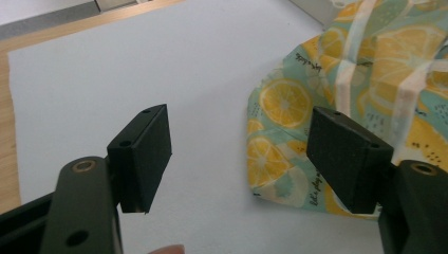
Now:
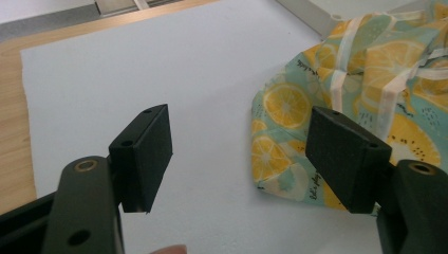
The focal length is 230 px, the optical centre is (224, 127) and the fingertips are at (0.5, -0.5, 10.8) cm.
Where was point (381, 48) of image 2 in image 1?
[394, 35]
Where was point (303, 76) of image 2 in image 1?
[302, 71]
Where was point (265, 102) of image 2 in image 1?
[262, 99]
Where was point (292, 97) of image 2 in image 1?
[291, 94]
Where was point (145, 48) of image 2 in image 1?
[138, 44]
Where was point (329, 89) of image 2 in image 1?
[333, 83]
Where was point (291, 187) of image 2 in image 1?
[289, 193]
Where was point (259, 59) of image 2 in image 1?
[256, 53]
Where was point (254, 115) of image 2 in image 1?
[249, 115]
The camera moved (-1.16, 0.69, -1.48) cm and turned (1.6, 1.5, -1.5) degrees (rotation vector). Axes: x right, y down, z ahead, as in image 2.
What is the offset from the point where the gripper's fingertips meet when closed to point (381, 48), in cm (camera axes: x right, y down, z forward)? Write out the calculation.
In image 1: (394, 35)
Lens distortion: small
With the camera's turn undone = (394, 35) rotated by (-1.6, -1.5, 1.5) degrees = (385, 48)
Shift in x = 385 - 381 = 4 px, too small to triangulate
Estimated depth: about 17.9 cm
Right of the camera: about 12.4 cm
Down from the camera: about -6.2 cm
Offset = (right, down, depth) - fingertips = (12.4, -6.2, 17.9) - (0.5, -0.5, 10.8) = (11.9, -5.7, 7.1) cm
Between the fingers? no
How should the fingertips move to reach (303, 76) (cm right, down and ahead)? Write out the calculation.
In image 1: (302, 71)
Lens distortion: small
With the camera's turn undone = (302, 71) rotated by (-1.6, -1.5, 1.5) degrees = (296, 80)
Shift in x = 296 - 303 = -7 px, too small to triangulate
Estimated depth: about 23.7 cm
Right of the camera = (x - centre x) * depth / focal length = (303 - 224) * 23.7 / 230 = 8.1 cm
Down from the camera = (y - centre y) * depth / focal length = (76 - 127) * 23.7 / 230 = -5.3 cm
Offset = (right, down, depth) - fingertips = (8.1, -5.3, 23.7) - (0.5, -0.5, 10.8) = (7.6, -4.8, 12.9) cm
Between the fingers? no
